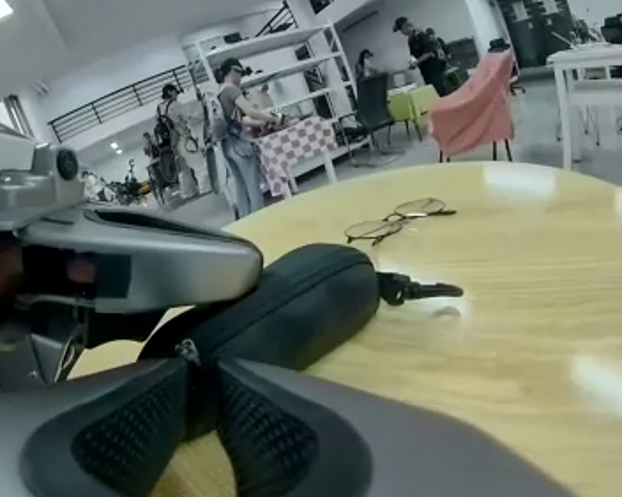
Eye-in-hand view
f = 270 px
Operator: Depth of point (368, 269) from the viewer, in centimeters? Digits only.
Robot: 17.2
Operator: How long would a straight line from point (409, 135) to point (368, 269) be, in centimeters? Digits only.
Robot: 431.9
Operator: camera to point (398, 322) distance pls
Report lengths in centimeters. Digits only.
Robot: 18.2
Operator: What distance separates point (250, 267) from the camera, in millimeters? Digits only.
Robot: 121
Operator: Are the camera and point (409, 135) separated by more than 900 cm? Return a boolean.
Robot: false
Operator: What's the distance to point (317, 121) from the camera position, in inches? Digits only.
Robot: 86.0
